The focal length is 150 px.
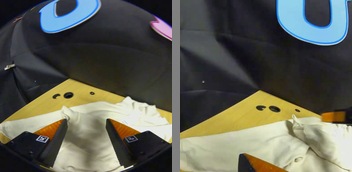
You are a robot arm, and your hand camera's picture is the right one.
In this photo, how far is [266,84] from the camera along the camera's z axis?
79.0cm

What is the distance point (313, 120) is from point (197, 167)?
1.661 ft

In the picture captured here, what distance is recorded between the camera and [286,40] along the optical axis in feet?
2.003

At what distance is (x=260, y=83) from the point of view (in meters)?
0.803

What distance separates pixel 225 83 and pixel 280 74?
0.308 meters

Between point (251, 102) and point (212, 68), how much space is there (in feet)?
0.991

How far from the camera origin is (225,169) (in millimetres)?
274

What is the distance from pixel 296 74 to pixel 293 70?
2.5 centimetres

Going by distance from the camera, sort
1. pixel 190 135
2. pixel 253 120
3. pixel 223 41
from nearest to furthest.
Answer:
pixel 190 135 → pixel 253 120 → pixel 223 41

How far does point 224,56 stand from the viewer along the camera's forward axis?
2.410ft

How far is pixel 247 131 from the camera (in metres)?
0.437

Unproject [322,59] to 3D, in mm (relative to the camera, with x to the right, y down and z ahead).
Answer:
(254, -126, 584)

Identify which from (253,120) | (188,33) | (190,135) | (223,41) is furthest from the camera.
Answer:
(223,41)

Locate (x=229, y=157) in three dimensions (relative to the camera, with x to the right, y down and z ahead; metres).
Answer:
(-0.076, 0.203, 0.311)

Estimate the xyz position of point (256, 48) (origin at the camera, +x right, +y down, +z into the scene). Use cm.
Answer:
(-3.9, -20.6, 69.3)

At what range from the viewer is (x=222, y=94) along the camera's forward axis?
794mm

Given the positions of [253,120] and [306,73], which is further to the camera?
[306,73]

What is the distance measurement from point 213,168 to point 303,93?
0.565m

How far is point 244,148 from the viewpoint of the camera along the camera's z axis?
1.170 ft

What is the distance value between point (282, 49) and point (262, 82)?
0.244 metres

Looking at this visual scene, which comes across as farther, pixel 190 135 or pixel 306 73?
pixel 306 73

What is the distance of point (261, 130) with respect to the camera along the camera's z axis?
0.462 metres

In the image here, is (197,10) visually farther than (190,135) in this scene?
Yes
